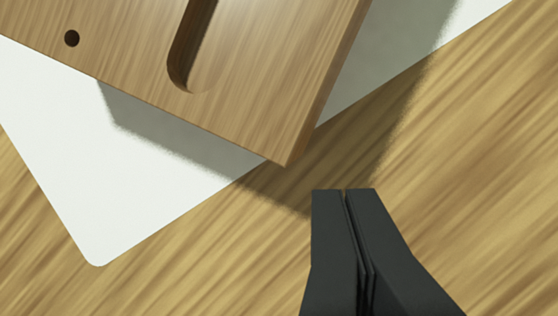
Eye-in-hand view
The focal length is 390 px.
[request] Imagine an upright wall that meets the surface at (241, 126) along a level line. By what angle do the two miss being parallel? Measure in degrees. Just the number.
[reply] 90
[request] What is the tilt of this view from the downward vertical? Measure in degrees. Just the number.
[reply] 10
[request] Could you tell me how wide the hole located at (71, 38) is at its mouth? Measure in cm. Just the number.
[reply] 0.6
